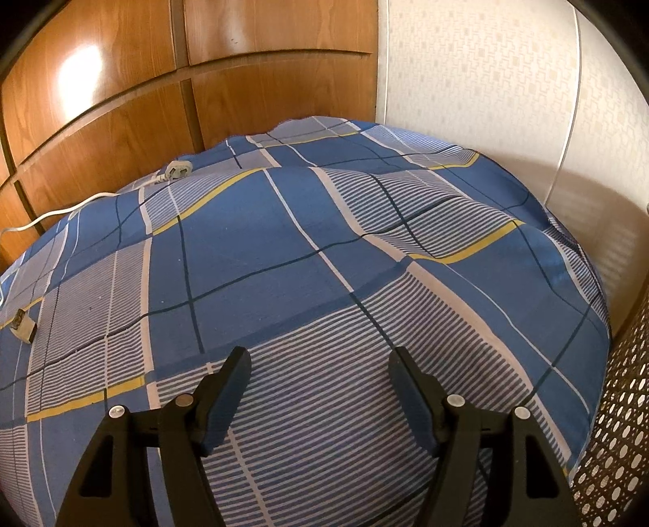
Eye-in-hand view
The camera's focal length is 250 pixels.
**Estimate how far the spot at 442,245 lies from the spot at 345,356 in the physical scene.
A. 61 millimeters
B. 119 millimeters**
B

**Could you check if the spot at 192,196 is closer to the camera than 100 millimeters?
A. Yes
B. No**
B

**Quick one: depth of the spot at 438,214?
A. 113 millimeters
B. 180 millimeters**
B

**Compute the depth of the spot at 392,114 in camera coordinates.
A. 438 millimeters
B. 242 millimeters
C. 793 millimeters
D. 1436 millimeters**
A

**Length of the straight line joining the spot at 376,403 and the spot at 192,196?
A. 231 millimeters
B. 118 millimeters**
A

